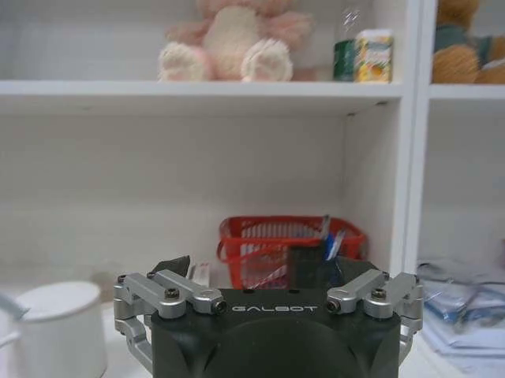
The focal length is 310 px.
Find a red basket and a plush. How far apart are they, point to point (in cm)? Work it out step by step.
Red basket: at (255, 243), depth ≈ 48.4 cm
Plush: at (245, 39), depth ≈ 48.8 cm
Difference in the image plane ≈ 32.4 cm
Depth difference = 48.8 - 48.4 = 0.4 cm
Distance = √(difference in the image plane² + depth difference²) = √(32.4² + 0.4²) = 32.4 cm
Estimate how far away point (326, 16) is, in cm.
61.2
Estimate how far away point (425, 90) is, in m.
0.408
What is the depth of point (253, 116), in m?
0.622
